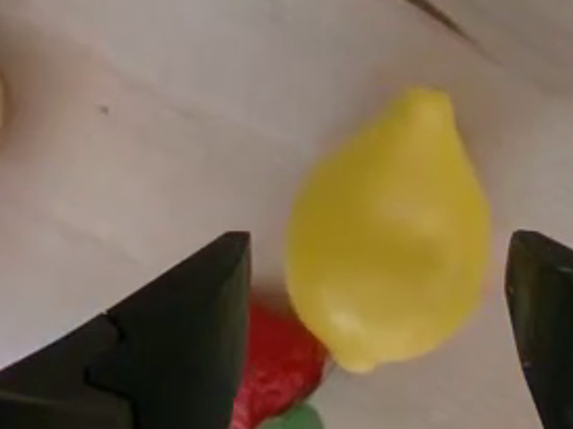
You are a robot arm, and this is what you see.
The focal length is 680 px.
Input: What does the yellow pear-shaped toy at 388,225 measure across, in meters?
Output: 0.042
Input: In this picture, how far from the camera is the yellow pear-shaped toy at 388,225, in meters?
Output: 0.124
